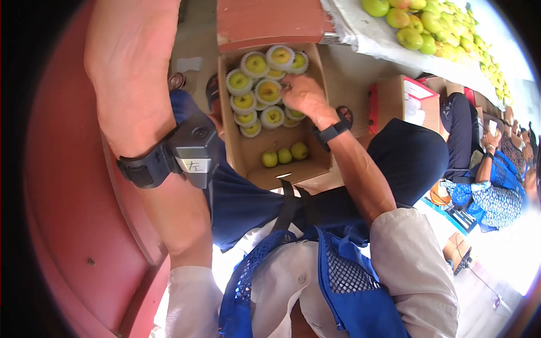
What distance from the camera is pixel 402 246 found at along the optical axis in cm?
20.4

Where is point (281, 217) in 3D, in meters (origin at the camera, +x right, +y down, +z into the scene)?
(-0.012, 0.087, 0.347)

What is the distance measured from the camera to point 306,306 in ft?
0.625

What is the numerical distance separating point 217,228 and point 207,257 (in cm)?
6.3

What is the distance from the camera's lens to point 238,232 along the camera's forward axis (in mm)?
319

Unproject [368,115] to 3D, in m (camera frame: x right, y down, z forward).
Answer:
(0.390, -0.281, 0.725)

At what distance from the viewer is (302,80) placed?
1.050ft

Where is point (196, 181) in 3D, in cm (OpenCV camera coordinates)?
(-8.4, 0.7, 14.6)

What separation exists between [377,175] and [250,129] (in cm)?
46.6

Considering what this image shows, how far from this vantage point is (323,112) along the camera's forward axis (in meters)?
0.299

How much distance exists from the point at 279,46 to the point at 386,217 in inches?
19.35

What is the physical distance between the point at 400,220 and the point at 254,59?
519 millimetres

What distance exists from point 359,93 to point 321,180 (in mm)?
458

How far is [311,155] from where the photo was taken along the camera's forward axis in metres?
0.654

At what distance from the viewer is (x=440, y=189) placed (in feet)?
2.089

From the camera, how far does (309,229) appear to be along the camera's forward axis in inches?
12.95

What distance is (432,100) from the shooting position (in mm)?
525

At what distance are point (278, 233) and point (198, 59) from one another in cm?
71.0

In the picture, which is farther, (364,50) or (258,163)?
(258,163)
